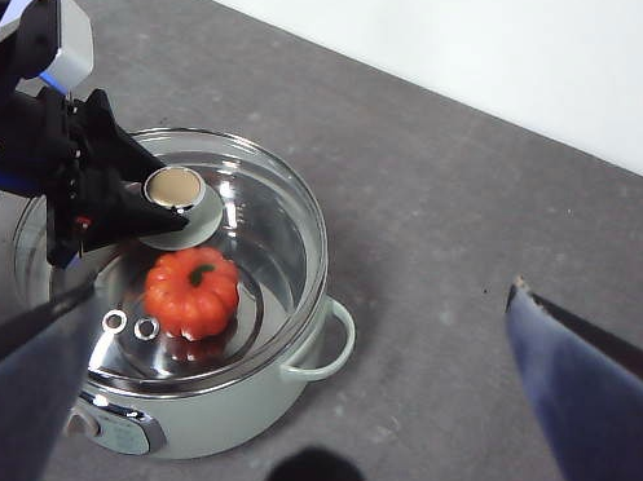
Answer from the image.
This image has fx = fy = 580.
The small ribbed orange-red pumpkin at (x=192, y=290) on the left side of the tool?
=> Yes
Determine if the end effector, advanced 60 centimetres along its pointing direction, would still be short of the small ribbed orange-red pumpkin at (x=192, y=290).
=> No
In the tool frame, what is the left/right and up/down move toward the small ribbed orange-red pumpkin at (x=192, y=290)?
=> 9.2 centimetres to the left, 18.0 centimetres down
